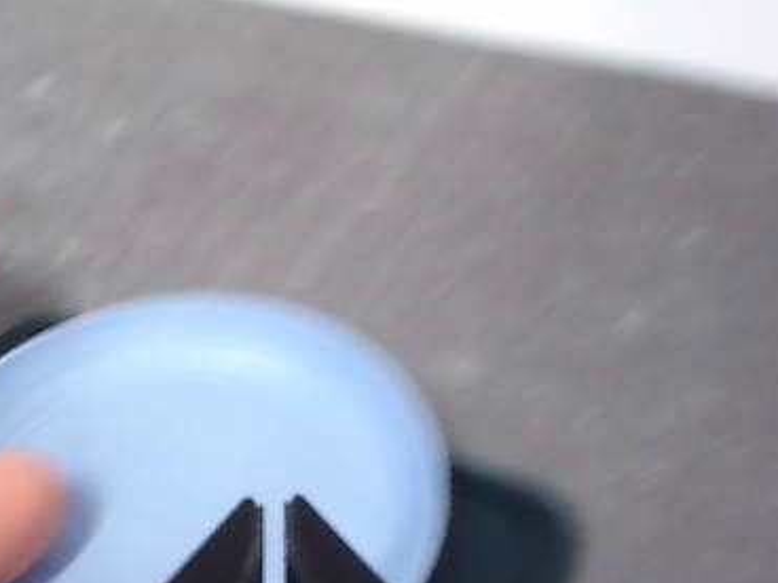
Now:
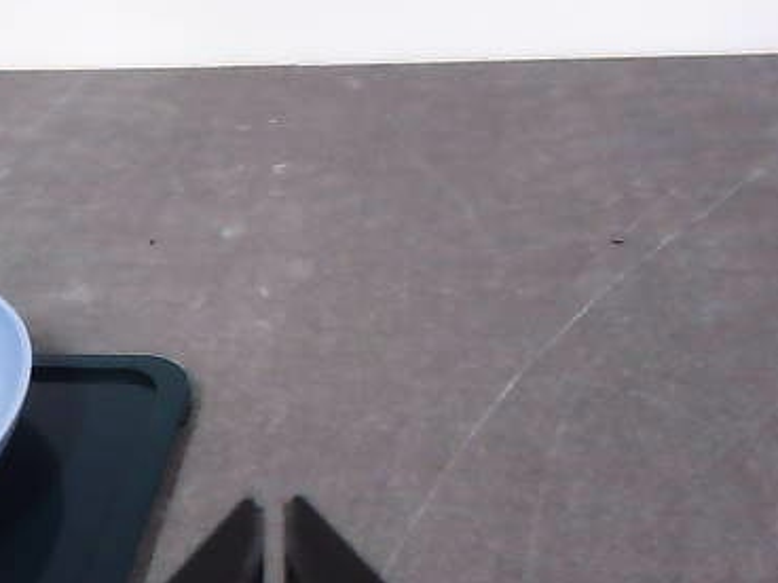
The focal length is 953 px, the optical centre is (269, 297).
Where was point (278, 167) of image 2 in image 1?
[687, 241]
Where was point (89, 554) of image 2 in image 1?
out of view
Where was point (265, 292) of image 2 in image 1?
[665, 421]
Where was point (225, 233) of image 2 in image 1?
[623, 324]
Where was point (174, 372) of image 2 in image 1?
[568, 509]
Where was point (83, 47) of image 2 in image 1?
[489, 19]
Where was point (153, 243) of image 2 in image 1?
[547, 316]
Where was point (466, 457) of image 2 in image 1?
out of view
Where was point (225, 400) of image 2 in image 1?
[614, 557]
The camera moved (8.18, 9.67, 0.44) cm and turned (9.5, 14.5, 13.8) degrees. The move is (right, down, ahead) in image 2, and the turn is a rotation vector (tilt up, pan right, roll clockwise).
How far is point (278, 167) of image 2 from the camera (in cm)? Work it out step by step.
Same point in image 1: (687, 241)
Lens distortion: small
Corrected for the turn = (687, 241) rotated by (-9.5, -14.5, -13.8) degrees = (419, 334)
Disparity in y = 334 - 167 = 167 px
Pixels from centre = 334 - 297 = 37 px
Depth = (focal length · move down - pixels from centre · move ahead) / disparity = (953 · 9.67 - 37 · 0.44) / 167 = (9215.51 - 16.28) / 167 = 9199.23 / 167 = 55.1 cm
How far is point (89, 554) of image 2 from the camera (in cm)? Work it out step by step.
Same point in image 1: out of view, so can't triangulate
Depth ≈ 29.3 cm
